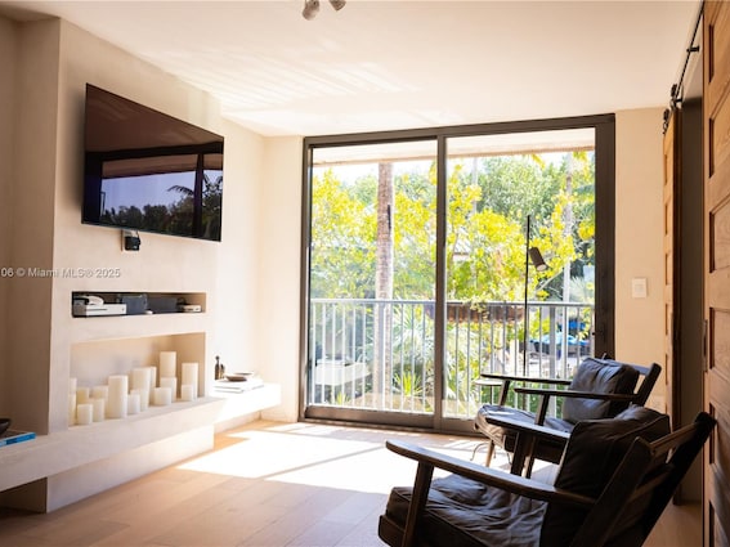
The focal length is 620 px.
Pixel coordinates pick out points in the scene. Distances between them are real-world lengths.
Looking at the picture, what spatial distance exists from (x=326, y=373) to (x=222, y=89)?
259 cm

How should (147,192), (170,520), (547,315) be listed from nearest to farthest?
(170,520), (147,192), (547,315)

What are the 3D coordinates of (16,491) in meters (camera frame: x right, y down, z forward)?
(-1.73, 1.08, 3.07)

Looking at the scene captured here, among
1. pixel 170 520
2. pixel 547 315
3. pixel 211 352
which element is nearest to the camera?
pixel 170 520

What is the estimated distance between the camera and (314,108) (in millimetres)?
4361

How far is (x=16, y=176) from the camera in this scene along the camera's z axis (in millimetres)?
3095

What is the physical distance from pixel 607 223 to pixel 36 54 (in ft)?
12.1

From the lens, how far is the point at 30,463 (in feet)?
8.87

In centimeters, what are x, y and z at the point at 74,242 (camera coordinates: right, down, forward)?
(-147, -16, 313)

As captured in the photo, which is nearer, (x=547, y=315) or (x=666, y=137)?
(x=666, y=137)

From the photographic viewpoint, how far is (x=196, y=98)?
403 centimetres

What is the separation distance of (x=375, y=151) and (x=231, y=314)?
1848 millimetres

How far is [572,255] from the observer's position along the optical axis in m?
4.68

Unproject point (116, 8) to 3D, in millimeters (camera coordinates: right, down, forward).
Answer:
(-1174, -1253, 2922)

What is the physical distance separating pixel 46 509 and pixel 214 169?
7.27 ft

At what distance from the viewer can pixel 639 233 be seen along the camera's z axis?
168 inches

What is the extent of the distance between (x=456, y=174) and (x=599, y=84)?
143 cm

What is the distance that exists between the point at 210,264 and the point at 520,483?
3.03m

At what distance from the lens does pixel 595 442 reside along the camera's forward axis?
1.57m

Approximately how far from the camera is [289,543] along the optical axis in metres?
2.67

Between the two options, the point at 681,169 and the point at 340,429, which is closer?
the point at 681,169

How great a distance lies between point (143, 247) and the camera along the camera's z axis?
11.7 ft

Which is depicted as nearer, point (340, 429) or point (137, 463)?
point (137, 463)
